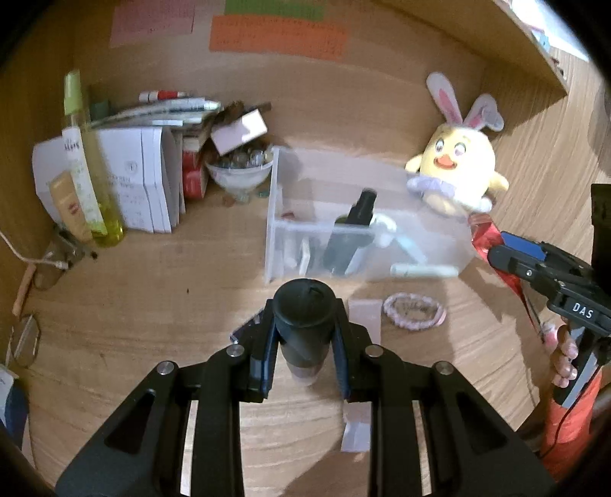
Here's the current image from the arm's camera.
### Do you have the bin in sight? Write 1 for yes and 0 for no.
1

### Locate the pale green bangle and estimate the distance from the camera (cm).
not in frame

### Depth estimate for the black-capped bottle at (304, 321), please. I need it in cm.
about 9 centimetres

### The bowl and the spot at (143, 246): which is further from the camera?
the bowl

